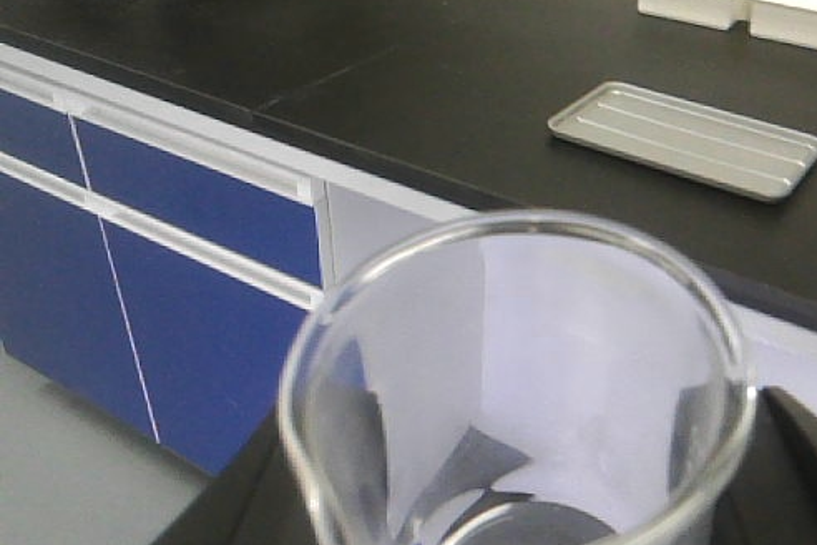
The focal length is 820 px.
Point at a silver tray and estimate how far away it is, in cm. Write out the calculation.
Pixel: (748, 157)
Edges: (568, 106), (804, 172)
Size in the image = sqrt((804 - 568)**2 + (172 - 106)**2) = 245 px
True size ~ 23.9 cm
Distance from the camera = focal length * true size / size in the image = 820 * 23.9 / 245 = 80.0 cm
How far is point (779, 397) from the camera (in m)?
0.111
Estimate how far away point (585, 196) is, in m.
0.705
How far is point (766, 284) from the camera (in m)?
0.611
